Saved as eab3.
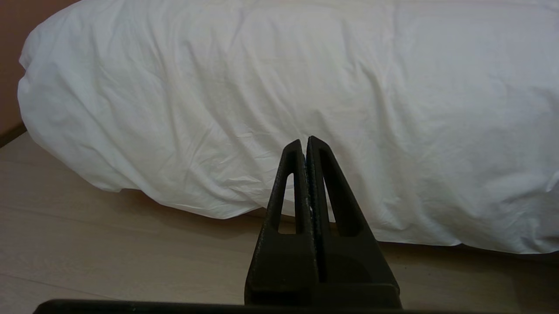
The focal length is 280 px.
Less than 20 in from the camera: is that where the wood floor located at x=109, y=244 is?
no
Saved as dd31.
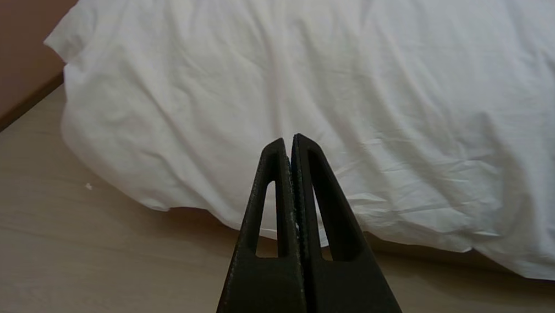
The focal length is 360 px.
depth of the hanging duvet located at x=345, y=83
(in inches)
Around 21.2 in.
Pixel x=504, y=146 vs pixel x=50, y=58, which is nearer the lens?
That would be pixel x=504, y=146.
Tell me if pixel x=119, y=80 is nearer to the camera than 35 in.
yes
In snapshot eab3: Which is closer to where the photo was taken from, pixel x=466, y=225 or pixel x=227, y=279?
pixel x=466, y=225
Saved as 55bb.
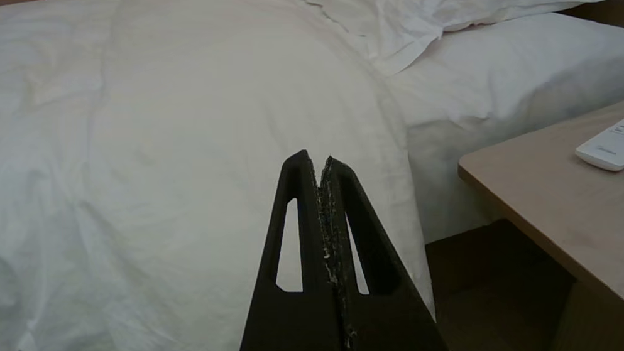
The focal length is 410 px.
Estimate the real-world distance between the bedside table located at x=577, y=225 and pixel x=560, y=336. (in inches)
12.3 in
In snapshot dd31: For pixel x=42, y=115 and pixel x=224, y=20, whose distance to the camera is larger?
Probably pixel x=42, y=115.
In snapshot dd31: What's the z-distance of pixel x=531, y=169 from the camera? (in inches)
About 20.1 in.
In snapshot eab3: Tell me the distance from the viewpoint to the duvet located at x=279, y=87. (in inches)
Approximately 20.0 in.
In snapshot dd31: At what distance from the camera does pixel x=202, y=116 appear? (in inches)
Around 22.4 in.
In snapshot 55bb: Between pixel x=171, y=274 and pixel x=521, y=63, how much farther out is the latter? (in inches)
Approximately 6.8 in.
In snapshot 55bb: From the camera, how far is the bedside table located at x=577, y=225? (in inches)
That's 16.2 in.
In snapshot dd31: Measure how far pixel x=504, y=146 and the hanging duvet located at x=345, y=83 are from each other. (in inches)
Around 9.2 in.
